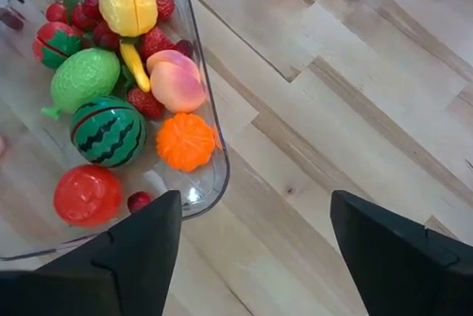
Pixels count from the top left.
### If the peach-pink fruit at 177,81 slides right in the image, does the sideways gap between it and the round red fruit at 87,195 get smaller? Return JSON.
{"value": "no"}

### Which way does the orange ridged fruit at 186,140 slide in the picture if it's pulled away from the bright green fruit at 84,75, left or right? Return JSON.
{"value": "right"}

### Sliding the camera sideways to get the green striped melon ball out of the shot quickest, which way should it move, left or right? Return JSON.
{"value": "right"}

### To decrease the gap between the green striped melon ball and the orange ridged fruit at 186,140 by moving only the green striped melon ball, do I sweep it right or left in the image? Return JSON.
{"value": "right"}

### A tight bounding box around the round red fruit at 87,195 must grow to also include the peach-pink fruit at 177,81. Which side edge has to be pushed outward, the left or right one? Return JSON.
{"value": "right"}

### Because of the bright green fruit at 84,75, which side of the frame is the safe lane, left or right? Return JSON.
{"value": "right"}

